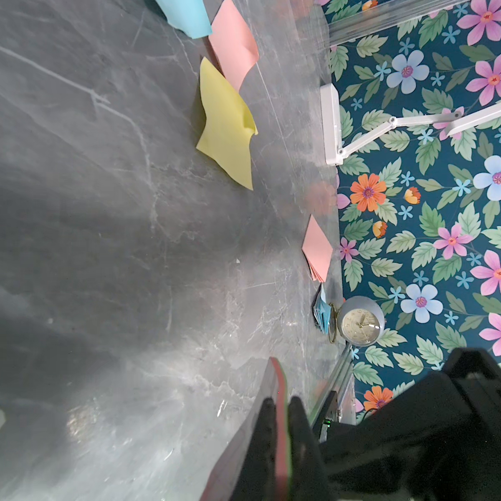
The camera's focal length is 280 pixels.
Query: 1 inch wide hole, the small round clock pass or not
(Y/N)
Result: N
